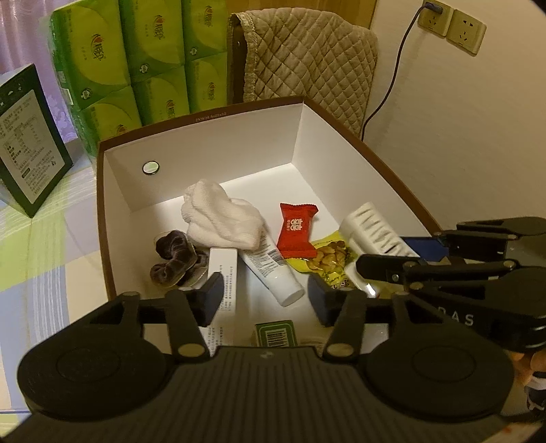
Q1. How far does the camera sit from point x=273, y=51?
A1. 427 mm

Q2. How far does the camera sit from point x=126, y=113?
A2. 280 mm

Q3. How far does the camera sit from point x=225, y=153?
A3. 303 mm

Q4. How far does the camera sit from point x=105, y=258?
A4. 145 mm

